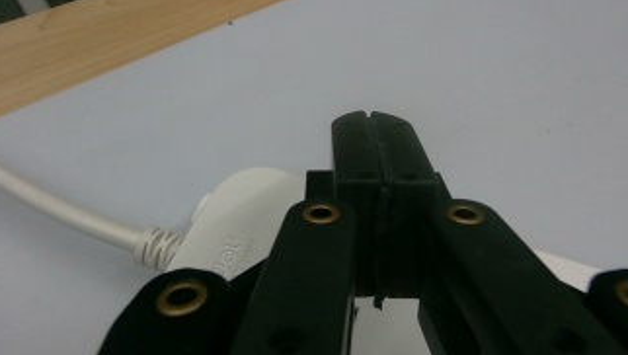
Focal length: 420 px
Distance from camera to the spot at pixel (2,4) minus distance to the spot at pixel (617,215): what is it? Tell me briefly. 114.5 cm behind.
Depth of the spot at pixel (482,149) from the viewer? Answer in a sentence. The depth is 19.2 cm.
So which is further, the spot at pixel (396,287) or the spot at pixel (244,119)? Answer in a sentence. I think the spot at pixel (244,119).
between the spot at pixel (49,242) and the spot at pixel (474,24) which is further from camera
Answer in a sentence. The spot at pixel (474,24) sits farther back.
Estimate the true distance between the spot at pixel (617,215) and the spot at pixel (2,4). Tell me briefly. Looks like 165.7 cm.
